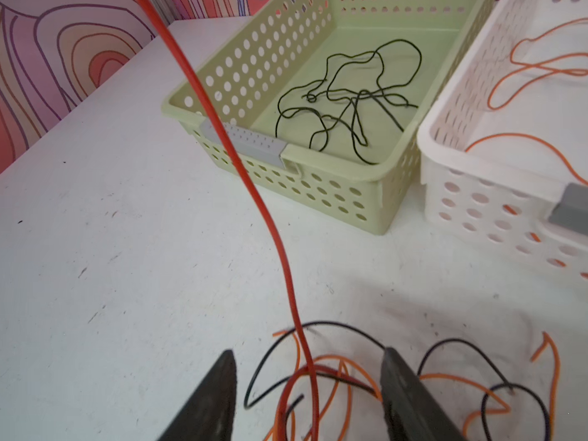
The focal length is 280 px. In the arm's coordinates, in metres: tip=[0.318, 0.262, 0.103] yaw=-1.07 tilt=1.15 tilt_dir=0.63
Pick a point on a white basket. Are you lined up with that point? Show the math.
White basket: pixel (575, 112)
Where the gripper would land if lowered vertically: (342, 394)
Offset right in the image ≈ 0.204 m
Offset up in the image ≈ 0.171 m
Image right, in the arm's axes = (cos(yaw), sin(yaw)) = (cos(-1.07), sin(-1.07)) = (0.480, -0.877)
Image up, in the arm's axes = (-sin(yaw), cos(yaw)) = (0.877, 0.480)
Move = offset right * image right + offset up * image up = 0.204 * (0.480, -0.877) + 0.171 * (0.877, 0.480) = (0.248, -0.097) m
Target = tip + move = (0.318, 0.262) + (0.248, -0.097) = (0.566, 0.165) m
Distance to move = sqrt(0.248^2 + (-0.097)^2) = 0.266 m
Lined up (within 0.02 m)? 0.266 >= 0.02, so no
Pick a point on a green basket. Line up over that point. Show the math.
Green basket: pixel (334, 12)
Where the gripper would land if lowered vertically: (342, 394)
Offset right in the image ≈ 0.033 m (as if seen from straight overhead; perspective puts the point's pixel left of the landing spot)
Offset up in the image ≈ 0.415 m
Image right, in the arm's axes = (cos(yaw), sin(yaw)) = (cos(-1.07), sin(-1.07)) = (0.480, -0.877)
Image up, in the arm's axes = (-sin(yaw), cos(yaw)) = (0.877, 0.480)
Move = offset right * image right + offset up * image up = 0.033 * (0.480, -0.877) + 0.415 * (0.877, 0.480) = (0.380, 0.170) m
Target = tip + move = (0.318, 0.262) + (0.380, 0.170) = (0.698, 0.432) m
Distance to move = sqrt(0.380^2 + 0.170^2) = 0.416 m
Already lined up (within 0.02 m)? 0.416 >= 0.02, so no
